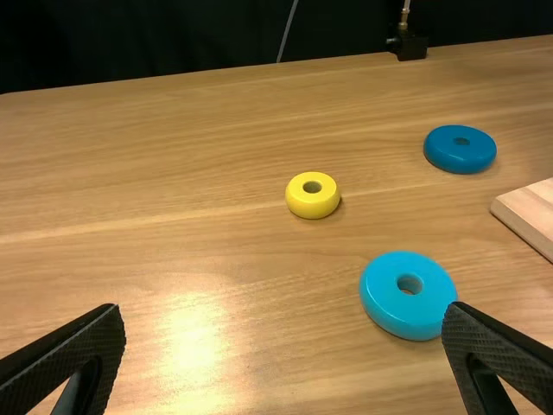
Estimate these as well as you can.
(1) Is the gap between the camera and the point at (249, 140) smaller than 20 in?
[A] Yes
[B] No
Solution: A
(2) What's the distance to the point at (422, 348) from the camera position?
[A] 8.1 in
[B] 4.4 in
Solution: A
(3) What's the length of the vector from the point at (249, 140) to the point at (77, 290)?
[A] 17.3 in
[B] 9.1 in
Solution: B
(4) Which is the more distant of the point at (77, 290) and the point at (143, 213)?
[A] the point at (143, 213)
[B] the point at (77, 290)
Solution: A
